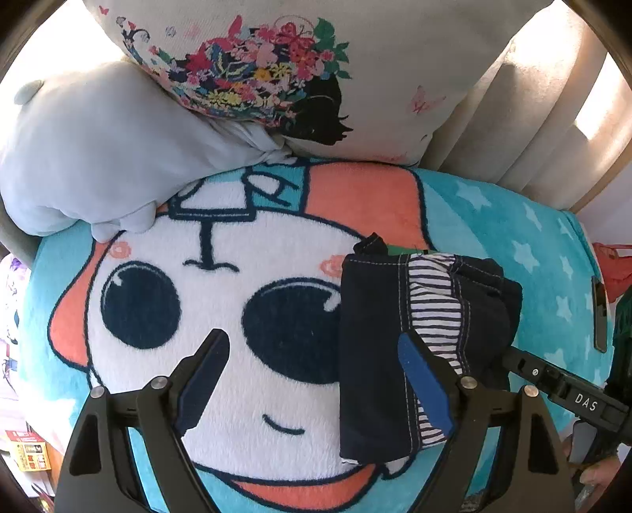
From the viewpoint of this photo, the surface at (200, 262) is 8 in away.
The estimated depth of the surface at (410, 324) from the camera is 6 in.
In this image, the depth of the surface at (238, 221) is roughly 9 in.
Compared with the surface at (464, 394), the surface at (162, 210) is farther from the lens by 6 in.
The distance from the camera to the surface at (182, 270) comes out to 8 in.
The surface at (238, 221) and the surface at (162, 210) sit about 4 in from each other.
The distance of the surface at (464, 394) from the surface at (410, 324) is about 3 in.
